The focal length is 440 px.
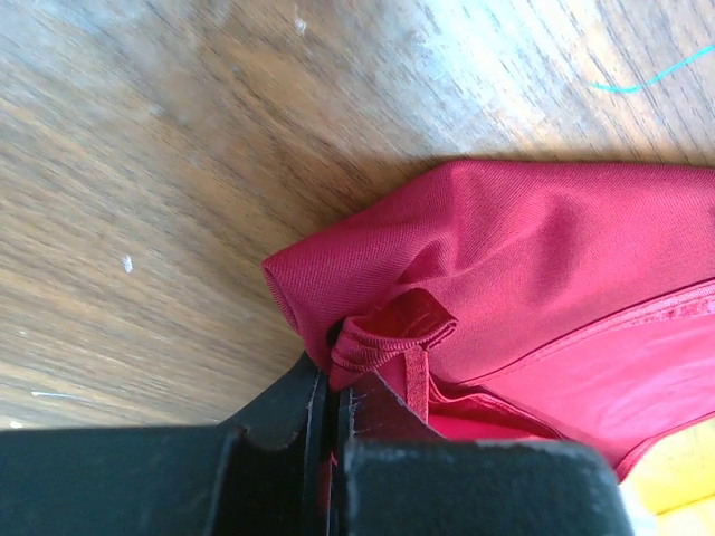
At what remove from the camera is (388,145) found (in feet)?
0.356

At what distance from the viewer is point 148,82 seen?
0.089m

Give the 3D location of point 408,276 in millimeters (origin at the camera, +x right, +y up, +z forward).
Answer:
(12, -1, 122)

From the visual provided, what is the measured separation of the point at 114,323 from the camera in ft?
0.448

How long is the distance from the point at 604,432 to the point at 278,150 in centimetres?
26.7

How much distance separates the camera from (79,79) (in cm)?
8.7

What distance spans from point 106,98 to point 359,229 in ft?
0.202

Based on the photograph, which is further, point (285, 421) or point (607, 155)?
point (607, 155)

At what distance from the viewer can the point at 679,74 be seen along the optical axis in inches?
4.21

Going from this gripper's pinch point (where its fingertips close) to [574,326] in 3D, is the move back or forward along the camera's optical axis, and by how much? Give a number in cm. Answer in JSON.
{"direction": "forward", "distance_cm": 2.7}

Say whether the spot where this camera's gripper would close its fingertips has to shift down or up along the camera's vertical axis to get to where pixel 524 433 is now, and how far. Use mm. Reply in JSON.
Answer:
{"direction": "down", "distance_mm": 63}

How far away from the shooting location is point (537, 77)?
0.102m

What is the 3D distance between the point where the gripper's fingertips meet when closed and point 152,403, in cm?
8.4

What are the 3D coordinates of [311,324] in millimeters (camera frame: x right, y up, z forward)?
(-14, -13, 111)

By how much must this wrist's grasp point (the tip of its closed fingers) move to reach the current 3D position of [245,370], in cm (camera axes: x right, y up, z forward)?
(-3.7, -1.3, 1.7)

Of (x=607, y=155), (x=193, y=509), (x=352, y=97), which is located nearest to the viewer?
(x=193, y=509)

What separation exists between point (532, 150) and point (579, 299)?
0.233 ft

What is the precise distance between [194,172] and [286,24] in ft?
0.134

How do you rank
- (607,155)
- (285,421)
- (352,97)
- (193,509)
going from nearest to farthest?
1. (193,509)
2. (285,421)
3. (352,97)
4. (607,155)

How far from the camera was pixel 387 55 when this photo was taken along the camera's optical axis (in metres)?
0.093

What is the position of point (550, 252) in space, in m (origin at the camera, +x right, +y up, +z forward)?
(0.060, 0.006, 0.139)

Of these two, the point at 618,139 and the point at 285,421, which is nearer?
the point at 285,421

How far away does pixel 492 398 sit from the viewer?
0.666 feet

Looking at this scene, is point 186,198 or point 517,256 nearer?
point 186,198

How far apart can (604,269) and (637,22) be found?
0.080m

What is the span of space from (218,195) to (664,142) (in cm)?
12.3

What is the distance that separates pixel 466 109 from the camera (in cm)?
10.5
